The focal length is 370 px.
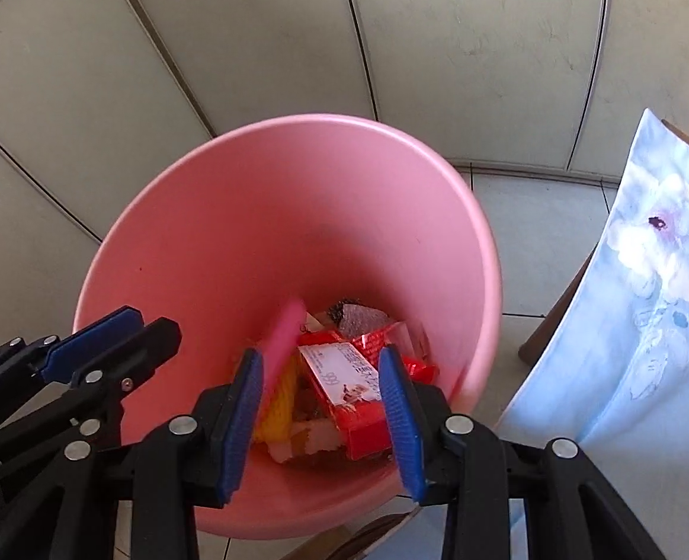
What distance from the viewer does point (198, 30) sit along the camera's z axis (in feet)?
1.622

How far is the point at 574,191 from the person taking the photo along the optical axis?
66.0 cm

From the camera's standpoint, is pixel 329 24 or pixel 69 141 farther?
pixel 329 24

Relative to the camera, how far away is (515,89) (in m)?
0.508

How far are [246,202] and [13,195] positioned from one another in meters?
0.375

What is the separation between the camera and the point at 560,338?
0.122 metres

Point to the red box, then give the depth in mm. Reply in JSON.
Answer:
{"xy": [349, 394], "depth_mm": 201}

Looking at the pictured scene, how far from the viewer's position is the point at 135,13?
1.439 feet

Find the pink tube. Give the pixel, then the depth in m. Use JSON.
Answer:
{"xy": [280, 339], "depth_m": 0.288}

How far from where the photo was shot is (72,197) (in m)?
0.422

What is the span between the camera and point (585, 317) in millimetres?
123

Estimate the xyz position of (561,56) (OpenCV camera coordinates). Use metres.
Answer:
(0.354, -0.345, 0.421)

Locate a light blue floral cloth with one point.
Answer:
[675,287]

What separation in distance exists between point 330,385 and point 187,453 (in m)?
0.150

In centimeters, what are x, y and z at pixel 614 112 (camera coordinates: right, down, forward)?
(49.5, -29.0, 47.4)

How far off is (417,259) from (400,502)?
44.6cm

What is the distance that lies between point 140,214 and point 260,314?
5.82 inches

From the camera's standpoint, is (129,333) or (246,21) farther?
(246,21)

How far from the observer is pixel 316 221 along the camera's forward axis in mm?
274

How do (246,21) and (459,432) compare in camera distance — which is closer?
(459,432)
